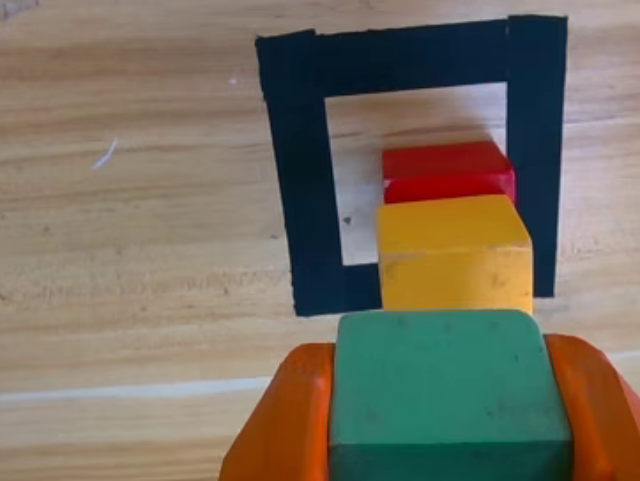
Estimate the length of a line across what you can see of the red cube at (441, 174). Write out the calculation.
Actual span ≈ 4.0 cm
Endpoints: (382, 174), (513, 174)
Apparent span = 513 - 382 = 131 px
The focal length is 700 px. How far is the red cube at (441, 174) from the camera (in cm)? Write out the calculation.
Depth = focal length · actual span / apparent span = 700 · 4.0 / 131 = 21.4 cm
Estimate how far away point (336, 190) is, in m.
0.252
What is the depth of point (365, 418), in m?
0.112
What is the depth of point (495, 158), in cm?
22.5
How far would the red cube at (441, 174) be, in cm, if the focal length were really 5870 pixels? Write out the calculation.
Depth = focal length · actual span / apparent span = 5870 · 4.0 / 131 = 179.2 cm
